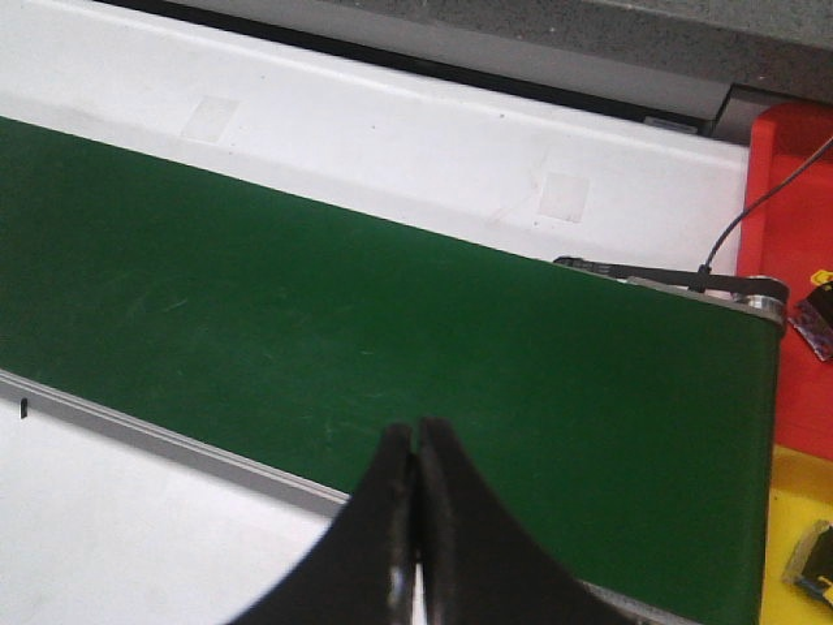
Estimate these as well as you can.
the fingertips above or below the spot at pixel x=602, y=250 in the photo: Below.
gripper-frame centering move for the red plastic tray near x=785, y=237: 23.8 centimetres right / 4.0 centimetres down.
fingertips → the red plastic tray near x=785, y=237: 39.5 centimetres.
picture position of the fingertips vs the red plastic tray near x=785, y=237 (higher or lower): Lower.
